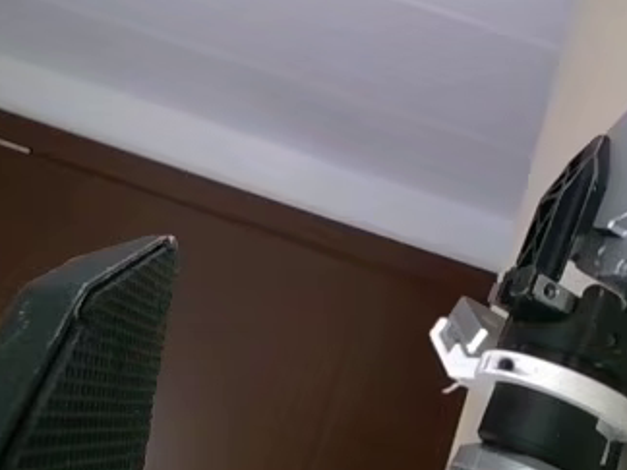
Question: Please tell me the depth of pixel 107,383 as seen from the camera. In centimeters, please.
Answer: 8.0 centimeters.

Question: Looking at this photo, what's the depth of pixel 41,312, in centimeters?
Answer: 7.4 centimeters.

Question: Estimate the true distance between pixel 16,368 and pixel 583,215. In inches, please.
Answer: 9.9 inches.

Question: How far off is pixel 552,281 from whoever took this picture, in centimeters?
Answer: 28.2 centimeters.

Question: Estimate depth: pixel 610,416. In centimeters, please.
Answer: 26.6 centimeters.

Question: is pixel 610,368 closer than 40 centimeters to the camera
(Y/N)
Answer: Y.

